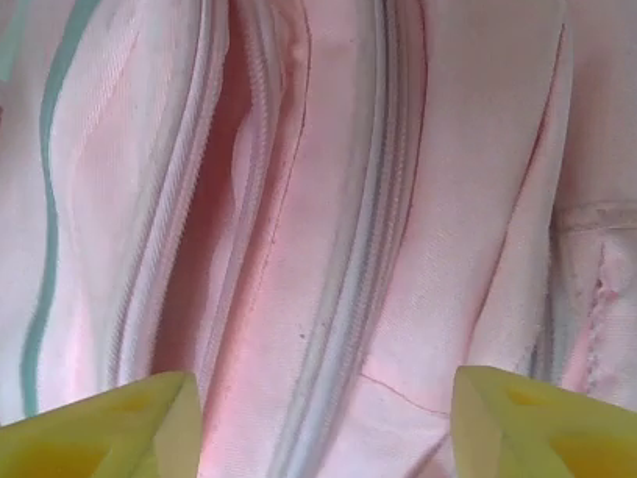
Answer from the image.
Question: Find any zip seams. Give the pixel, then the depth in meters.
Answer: [359, 183], 0.14 m

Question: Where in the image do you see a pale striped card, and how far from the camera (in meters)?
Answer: No pale striped card in view, so I can't say.

